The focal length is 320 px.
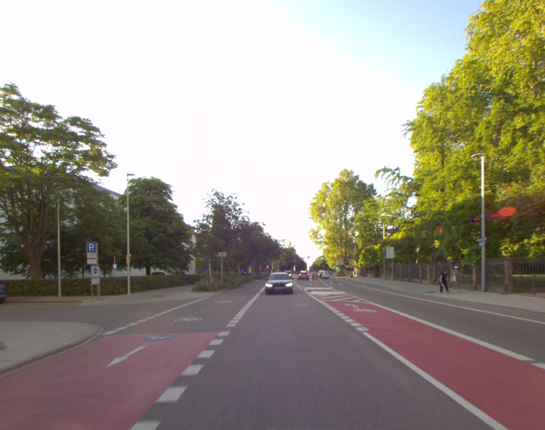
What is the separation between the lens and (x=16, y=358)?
6.27 m

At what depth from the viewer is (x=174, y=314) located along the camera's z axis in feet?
42.0

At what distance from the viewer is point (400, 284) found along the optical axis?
114ft

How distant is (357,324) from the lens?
9.25 meters

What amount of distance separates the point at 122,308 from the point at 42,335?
280 inches

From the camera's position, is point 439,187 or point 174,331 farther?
point 439,187

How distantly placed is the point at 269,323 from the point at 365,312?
4.54 metres

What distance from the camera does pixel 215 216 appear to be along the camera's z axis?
33693 millimetres

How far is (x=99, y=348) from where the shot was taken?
702 centimetres

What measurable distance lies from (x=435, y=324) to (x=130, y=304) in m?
15.8

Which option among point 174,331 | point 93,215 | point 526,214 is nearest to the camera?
point 174,331

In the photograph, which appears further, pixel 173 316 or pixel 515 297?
pixel 515 297

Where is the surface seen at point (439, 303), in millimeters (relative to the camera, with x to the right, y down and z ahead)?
(8623, 4554, 16134)

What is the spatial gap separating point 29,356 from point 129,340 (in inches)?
82.0

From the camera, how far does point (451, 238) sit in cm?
2255

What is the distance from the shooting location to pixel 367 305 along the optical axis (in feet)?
48.8

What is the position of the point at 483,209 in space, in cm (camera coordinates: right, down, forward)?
(1382, -25, 2156)

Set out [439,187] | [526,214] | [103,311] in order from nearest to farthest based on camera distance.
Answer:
[103,311]
[526,214]
[439,187]

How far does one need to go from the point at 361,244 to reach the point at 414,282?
40514 mm

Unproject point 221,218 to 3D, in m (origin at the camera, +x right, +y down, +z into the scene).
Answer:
(-5.78, 0.47, 36.63)

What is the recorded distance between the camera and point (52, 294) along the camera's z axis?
73.4ft

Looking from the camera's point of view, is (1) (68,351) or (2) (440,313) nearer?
(1) (68,351)

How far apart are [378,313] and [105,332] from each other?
9469 millimetres
